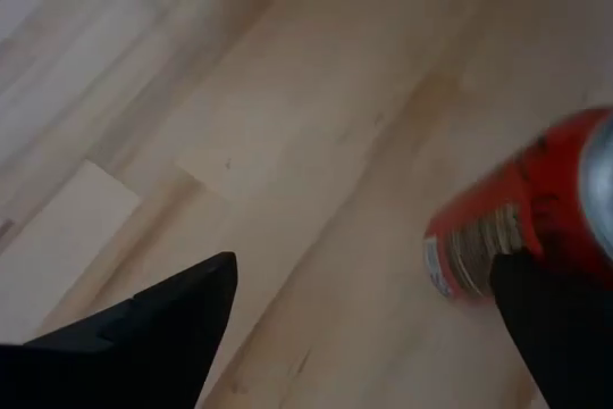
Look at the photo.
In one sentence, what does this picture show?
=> It shows a red can at the right, partly behind one of my black gripper fingers, with a pale wooden surface below.
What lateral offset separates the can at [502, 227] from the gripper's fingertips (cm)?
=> right: 4.1 cm
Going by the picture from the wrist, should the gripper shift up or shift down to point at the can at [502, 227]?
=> up
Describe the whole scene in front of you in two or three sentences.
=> A red can with a silvery end lies at an angle at the right edge of the view, above a light wooden surface with visible planks and grain. My two black gripper fingers reach in from the lower left and lower right, and the right one overlaps the can. The image is dim and somewhat blurry.
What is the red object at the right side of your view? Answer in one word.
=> Can
